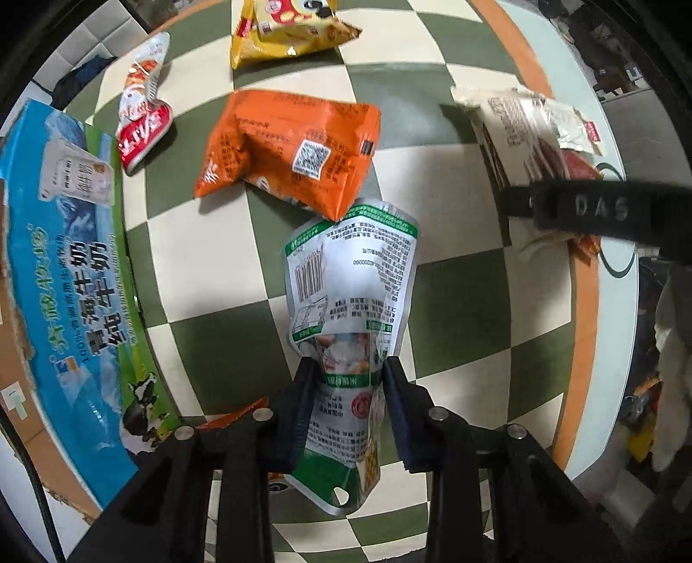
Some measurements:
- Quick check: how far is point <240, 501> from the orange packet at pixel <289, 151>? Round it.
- 0.13 metres
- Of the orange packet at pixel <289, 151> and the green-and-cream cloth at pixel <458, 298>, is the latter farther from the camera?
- yep
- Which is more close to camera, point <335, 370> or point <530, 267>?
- point <335, 370>
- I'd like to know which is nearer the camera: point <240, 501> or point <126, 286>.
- point <240, 501>
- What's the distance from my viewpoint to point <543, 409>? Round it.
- 0.16 metres
